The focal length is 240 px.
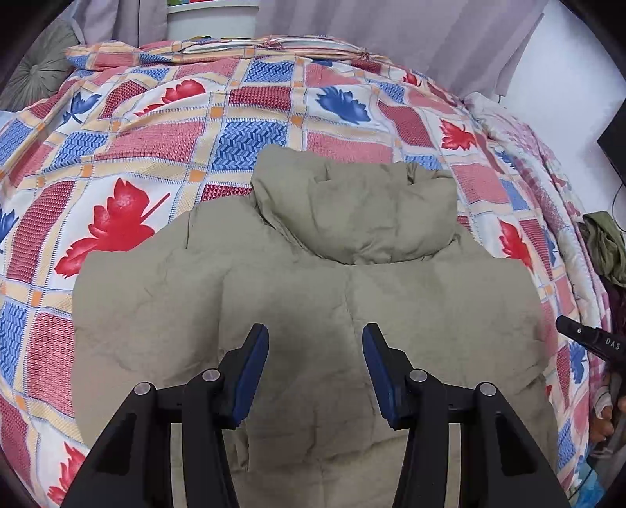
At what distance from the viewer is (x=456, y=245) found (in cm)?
25.1

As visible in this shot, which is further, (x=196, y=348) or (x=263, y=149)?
(x=263, y=149)

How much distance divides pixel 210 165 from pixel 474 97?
3.404ft

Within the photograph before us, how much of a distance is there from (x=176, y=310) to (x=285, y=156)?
0.575ft

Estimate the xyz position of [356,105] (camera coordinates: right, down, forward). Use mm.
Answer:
(79, -310, 381)

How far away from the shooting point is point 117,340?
128 mm

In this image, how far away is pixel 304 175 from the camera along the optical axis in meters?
0.210

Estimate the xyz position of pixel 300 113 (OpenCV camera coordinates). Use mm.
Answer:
(-22, -231, 309)

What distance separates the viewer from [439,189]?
23.7 cm

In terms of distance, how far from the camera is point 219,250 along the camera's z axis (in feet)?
0.608

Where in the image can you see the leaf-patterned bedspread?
[117, 156]

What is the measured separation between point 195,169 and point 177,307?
0.188m

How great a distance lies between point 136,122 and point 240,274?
0.305 meters

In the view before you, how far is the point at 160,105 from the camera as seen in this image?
262 mm

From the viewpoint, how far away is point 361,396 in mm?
156

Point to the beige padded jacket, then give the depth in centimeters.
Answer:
(313,281), 19.2 centimeters

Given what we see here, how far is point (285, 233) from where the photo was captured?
216 mm

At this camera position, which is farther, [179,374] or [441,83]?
[441,83]

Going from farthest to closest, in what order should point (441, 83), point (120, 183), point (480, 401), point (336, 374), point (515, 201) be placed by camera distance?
1. point (441, 83)
2. point (515, 201)
3. point (120, 183)
4. point (336, 374)
5. point (480, 401)
